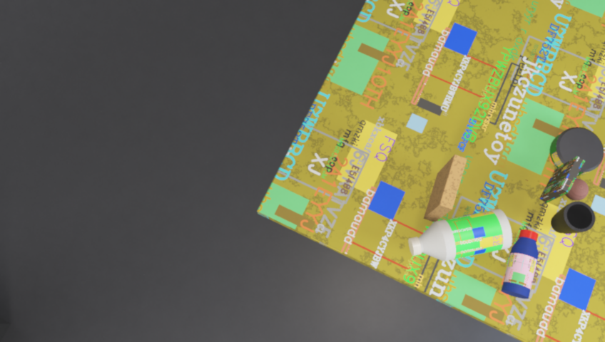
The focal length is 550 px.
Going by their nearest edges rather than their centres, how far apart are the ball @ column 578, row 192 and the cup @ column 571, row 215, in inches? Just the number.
0.9

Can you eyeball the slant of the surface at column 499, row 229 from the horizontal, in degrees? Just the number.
4

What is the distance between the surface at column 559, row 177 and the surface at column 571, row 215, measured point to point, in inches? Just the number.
2.9

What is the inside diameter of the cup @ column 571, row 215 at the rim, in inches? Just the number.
1.7

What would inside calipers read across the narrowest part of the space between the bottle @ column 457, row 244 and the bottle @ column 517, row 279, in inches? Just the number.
0.4

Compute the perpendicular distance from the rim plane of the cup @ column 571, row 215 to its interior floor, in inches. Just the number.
2.6

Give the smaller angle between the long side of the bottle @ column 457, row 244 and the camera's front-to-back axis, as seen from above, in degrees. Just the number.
79

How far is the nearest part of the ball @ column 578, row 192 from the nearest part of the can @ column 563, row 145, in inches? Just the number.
0.4

